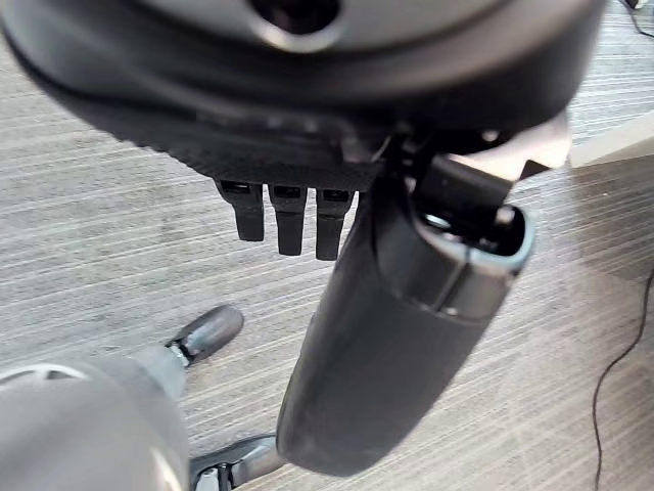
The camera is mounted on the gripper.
### how far away is the spot at (382, 214) from the camera in this shot
approximately 6.4 cm

### From the spot at (534, 325), how far is the spot at (154, 209)?
approximately 93.1 cm

### distance from camera to the spot at (557, 288)?
approximately 84.7 cm

### How far do you reckon the spot at (617, 369) is from the spot at (540, 441)?
approximately 32.7 cm

